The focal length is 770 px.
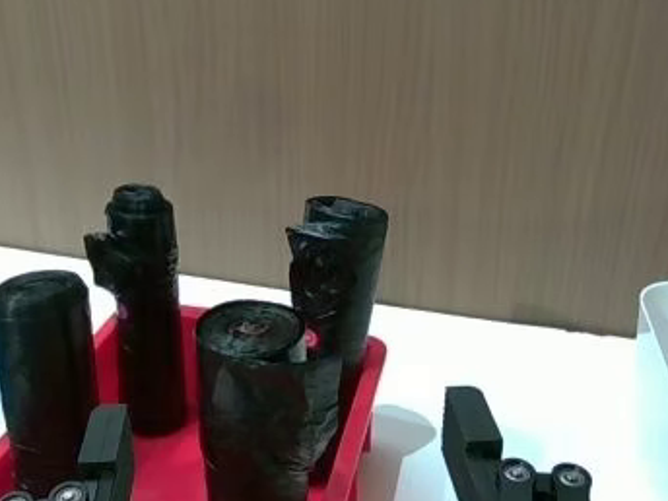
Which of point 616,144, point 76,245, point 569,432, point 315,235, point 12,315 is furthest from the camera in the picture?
point 76,245

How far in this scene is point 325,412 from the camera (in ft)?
1.03

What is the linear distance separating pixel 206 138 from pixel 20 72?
183 mm

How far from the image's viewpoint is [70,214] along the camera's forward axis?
698mm

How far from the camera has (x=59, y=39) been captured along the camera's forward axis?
2.045 feet

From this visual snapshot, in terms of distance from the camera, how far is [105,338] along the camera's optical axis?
0.47 meters

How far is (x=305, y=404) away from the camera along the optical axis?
30.3 centimetres

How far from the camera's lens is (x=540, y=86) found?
55.0 cm

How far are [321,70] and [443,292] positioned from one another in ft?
0.68

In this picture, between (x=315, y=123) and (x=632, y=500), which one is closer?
(x=632, y=500)

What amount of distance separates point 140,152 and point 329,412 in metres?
0.40

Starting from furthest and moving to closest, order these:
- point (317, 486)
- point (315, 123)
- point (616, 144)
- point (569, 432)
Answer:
point (315, 123), point (616, 144), point (569, 432), point (317, 486)

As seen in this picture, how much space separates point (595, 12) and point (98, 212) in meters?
0.45

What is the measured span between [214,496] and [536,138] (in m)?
0.36

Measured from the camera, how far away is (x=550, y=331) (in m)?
0.63

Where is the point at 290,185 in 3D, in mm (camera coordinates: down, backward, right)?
(-55, -632, -37)

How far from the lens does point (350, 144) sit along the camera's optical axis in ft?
1.98

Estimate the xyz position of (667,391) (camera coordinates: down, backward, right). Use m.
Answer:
(0.064, -0.372, 0.153)

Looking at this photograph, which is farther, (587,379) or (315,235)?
(587,379)

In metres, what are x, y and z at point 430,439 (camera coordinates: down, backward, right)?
(0.120, -0.508, 0.060)

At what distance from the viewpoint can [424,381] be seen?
566 mm

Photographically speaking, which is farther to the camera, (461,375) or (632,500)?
(461,375)

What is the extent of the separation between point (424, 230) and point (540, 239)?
8.9cm
